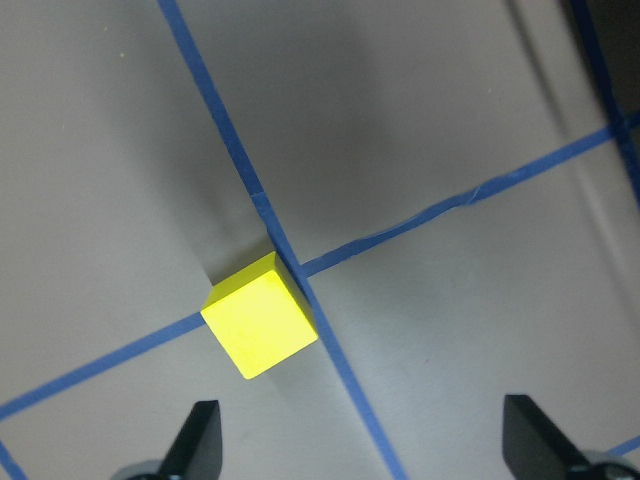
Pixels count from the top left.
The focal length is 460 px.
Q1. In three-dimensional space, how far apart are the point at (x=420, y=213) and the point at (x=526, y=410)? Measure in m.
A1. 0.194 m.

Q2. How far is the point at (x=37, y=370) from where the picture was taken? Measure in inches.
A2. 12.3 in.

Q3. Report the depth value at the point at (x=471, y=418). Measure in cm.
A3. 34.5 cm.

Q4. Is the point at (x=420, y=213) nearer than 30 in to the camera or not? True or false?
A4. True.

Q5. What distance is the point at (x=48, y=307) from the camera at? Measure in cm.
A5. 30.5 cm.

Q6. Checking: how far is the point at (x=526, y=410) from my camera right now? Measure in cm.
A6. 13.2 cm.

